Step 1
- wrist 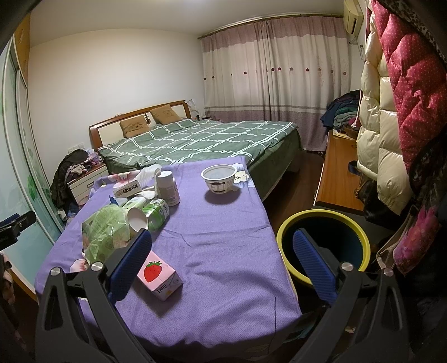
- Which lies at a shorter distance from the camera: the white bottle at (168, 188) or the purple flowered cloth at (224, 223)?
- the purple flowered cloth
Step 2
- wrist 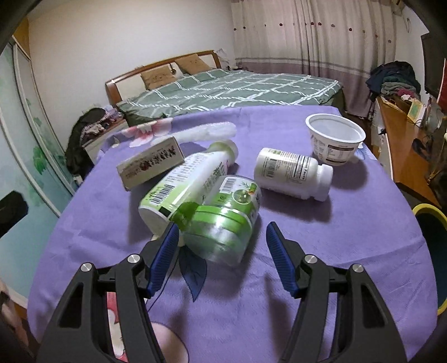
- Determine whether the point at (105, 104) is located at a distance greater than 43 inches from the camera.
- yes
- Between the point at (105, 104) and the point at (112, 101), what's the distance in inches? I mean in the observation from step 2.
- approximately 4.1 inches
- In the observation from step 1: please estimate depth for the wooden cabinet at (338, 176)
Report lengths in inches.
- approximately 31.1 inches
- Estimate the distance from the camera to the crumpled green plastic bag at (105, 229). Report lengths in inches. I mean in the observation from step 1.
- approximately 9.2 inches
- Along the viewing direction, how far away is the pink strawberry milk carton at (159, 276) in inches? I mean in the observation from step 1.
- approximately 8.1 inches
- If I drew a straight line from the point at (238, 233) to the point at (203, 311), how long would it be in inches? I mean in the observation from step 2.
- approximately 3.0 inches
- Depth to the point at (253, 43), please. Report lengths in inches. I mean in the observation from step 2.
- approximately 93.8 inches
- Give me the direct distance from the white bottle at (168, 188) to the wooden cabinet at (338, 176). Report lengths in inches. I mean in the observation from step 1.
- approximately 34.2 inches
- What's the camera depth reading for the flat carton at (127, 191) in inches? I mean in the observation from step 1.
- approximately 15.0 inches
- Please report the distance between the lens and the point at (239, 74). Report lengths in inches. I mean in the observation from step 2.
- approximately 84.0 inches
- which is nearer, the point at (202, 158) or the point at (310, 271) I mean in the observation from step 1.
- the point at (310, 271)
